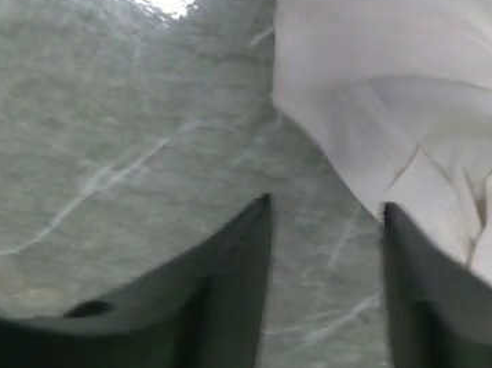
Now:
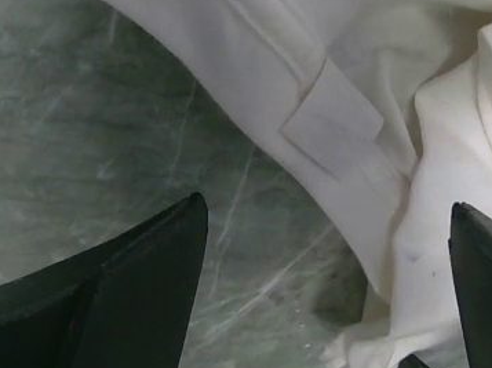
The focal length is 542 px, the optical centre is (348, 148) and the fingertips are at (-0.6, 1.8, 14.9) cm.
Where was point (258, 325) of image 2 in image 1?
[347, 338]
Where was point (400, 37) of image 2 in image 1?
[473, 139]
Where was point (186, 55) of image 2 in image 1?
[323, 145]
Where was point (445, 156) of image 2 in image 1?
out of view
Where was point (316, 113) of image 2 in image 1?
[406, 187]
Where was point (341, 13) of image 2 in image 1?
[429, 123]
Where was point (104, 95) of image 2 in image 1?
[268, 158]
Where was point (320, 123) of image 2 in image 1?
[409, 194]
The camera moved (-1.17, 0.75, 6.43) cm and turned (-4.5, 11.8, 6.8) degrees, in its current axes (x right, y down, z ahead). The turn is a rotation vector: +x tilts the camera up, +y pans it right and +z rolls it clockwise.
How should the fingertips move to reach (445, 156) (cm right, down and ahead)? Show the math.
Same point in image 1: out of view, so can't triangulate
Depth by eye ≈ 18.5 cm
Right of the camera = (x - centre x) · depth / focal length = (445 - 348) · 18.5 / 542 = 3.3 cm
Down from the camera = (y - centre y) · depth / focal length = (156 - 148) · 18.5 / 542 = 0.3 cm
From the fingertips = (right, down, depth) - fingertips = (3.3, 0.3, 18.5) - (-0.6, 1.8, 14.9) = (3.9, -1.5, 3.6) cm
Between the fingers? no
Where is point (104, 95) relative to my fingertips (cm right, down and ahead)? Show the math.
Same point in image 1: (268, 158)
Lens distortion: small
Without the rotation = (268, 158) rotated by (4.5, -11.8, -6.8) degrees = (148, 132)
Shift in x = 148 - 104 = 44 px
Pixels from centre = 148 - 348 = -200 px
Depth = (focal length · move right - pixels from centre · move ahead) / shift = (542 · (-1.17) - (-200) · 6.43) / 44 = (-634.14 - (-1286)) / 44 = 651.86 / 44 = 14.8 cm
Right of the camera = (x - centre x) · depth / focal length = (104 - 348) · 14.8 / 542 = -6.7 cm
Down from the camera = (y - centre y) · depth / focal length = (95 - 148) · 14.8 / 542 = -1.4 cm
From the fingertips = (right, down, depth) - fingertips = (-6.7, -1.4, 14.8) - (-0.6, 1.8, 14.9) = (-6.1, -3.2, -0.1) cm
Between the fingers? no
